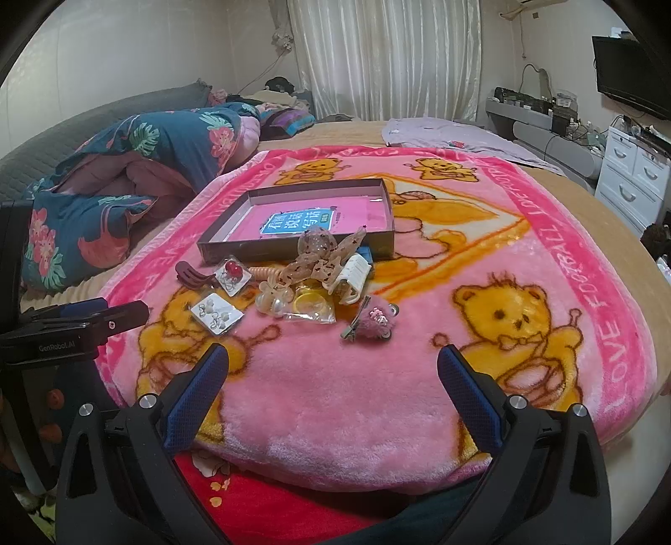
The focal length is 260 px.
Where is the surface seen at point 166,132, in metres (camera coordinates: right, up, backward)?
(-0.439, 0.377, -0.493)

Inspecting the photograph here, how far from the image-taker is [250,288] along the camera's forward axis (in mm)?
319

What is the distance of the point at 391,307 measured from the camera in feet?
0.789

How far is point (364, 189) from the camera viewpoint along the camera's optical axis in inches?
20.11

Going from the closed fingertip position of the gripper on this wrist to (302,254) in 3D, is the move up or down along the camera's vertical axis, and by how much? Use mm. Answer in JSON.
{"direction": "up", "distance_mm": 62}

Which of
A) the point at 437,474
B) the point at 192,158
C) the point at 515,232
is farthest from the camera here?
the point at 192,158

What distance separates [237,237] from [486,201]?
511 mm

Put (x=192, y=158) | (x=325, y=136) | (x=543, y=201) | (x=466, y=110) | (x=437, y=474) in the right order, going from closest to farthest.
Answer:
1. (x=437, y=474)
2. (x=543, y=201)
3. (x=192, y=158)
4. (x=325, y=136)
5. (x=466, y=110)

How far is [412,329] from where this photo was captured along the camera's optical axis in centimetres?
24.6

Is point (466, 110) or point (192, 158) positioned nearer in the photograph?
point (192, 158)

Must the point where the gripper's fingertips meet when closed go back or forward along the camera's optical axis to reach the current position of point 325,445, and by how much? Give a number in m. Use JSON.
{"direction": "forward", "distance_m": 0.055}

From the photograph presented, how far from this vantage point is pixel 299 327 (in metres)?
0.262

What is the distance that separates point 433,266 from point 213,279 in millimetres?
306

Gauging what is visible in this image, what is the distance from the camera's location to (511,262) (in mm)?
310

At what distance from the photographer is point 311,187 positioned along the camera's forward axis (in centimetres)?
52.3

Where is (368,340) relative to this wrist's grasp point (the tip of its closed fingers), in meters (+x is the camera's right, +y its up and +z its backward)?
(0.033, -0.026, -0.111)

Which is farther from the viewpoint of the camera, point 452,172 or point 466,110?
point 466,110

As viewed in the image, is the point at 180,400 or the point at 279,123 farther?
the point at 279,123

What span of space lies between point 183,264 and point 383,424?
355 millimetres

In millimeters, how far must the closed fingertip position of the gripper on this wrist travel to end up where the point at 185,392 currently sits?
78

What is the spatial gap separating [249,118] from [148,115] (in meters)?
0.707

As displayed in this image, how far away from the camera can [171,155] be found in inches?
20.81

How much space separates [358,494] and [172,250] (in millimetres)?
506

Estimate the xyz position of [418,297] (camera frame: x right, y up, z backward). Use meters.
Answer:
(0.095, -0.025, -0.277)

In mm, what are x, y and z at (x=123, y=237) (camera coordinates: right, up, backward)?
(-509, 91, -464)

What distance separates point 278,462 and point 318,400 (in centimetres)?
7.8

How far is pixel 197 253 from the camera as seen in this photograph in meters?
0.418
